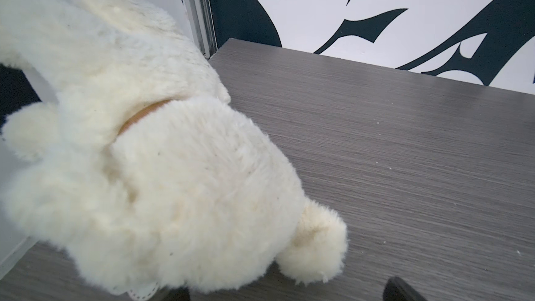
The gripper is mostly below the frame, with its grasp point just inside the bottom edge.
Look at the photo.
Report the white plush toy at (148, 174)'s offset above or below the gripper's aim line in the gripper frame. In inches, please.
up by 2
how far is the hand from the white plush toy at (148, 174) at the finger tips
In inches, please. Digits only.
3
